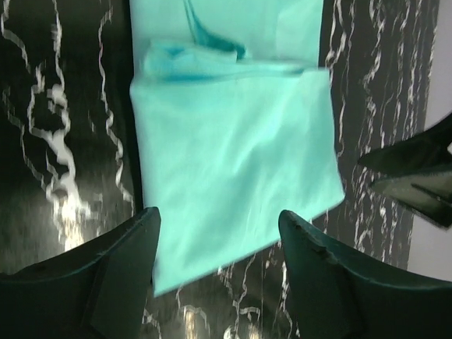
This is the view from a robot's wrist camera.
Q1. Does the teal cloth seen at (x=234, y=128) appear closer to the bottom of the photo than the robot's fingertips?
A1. No

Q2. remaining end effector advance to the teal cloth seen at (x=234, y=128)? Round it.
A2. ~13 cm

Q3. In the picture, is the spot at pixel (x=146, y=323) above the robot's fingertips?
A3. No

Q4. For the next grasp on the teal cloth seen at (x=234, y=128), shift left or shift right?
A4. Right

